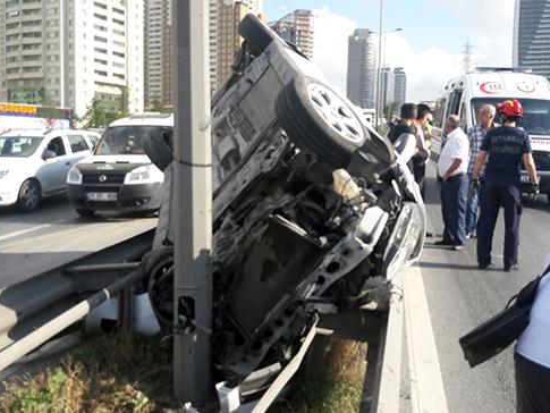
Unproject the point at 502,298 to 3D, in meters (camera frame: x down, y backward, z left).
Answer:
(0.89, -6.14, -2.19)

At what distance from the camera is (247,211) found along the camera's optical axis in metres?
3.89

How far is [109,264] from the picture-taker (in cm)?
403

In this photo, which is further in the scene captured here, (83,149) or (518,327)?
(83,149)

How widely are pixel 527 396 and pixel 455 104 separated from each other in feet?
46.2

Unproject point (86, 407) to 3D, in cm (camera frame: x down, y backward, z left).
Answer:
(97, -298, 91)

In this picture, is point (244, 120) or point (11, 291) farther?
point (244, 120)

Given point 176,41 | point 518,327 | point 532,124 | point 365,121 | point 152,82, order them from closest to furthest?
point 518,327 → point 176,41 → point 365,121 → point 532,124 → point 152,82

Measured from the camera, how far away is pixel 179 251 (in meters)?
3.14

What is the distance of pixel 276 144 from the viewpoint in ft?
12.9

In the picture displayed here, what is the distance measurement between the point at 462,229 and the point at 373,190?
16.3 ft

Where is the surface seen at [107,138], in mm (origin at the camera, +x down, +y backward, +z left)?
(-1274, -11712, 3166)

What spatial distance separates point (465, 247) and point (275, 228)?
5.83 m

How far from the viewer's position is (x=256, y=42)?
4.40 meters

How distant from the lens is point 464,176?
8300mm

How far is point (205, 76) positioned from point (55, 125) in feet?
162

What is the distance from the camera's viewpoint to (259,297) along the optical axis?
3.49 m

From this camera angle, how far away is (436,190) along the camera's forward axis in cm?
1593

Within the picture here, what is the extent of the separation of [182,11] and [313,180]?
1.32m

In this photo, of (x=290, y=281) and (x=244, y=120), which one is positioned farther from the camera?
(x=244, y=120)

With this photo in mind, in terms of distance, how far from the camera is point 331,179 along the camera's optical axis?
373 centimetres

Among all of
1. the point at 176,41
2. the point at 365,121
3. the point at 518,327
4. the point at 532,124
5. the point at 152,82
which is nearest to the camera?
the point at 518,327

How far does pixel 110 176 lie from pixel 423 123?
5162 millimetres
